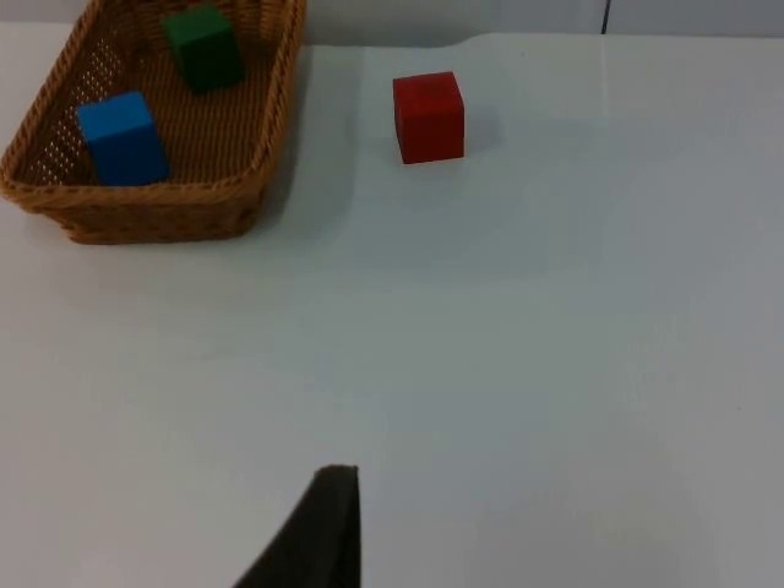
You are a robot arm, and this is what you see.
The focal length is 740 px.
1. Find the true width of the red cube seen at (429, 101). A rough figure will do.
5 cm
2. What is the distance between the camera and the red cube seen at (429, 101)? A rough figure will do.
58 cm
